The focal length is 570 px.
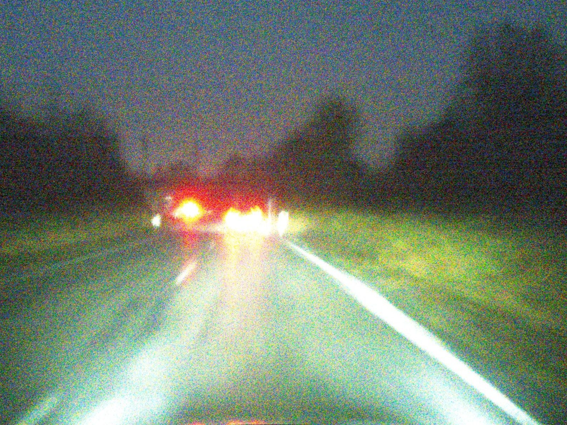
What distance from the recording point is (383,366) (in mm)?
5683

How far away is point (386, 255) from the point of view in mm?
22334

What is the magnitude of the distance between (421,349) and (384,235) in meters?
21.1

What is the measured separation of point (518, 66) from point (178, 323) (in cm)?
1523

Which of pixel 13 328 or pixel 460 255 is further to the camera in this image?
pixel 460 255

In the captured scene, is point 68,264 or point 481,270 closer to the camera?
point 481,270

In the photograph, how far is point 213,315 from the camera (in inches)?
325

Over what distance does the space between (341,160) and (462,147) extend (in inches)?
865

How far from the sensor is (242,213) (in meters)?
32.7

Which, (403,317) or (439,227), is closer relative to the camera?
(403,317)

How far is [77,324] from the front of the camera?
751 cm

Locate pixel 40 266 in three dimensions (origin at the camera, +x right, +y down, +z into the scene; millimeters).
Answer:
(-6482, 1387, 15107)

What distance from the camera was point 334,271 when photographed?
14.7 metres

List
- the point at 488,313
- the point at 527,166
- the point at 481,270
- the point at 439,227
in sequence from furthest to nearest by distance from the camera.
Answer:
1. the point at 439,227
2. the point at 527,166
3. the point at 481,270
4. the point at 488,313

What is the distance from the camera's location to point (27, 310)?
8669mm

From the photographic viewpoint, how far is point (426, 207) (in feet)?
83.2

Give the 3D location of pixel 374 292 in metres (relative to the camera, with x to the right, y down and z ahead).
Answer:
(1.62, 1.36, 10.29)

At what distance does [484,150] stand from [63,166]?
25.1m

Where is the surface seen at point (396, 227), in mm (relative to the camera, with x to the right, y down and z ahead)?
(5536, 723, 28236)

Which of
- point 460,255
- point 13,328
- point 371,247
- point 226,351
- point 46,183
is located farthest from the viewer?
point 46,183

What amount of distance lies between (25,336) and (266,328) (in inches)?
116

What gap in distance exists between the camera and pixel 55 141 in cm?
3408

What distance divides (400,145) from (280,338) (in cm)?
2541
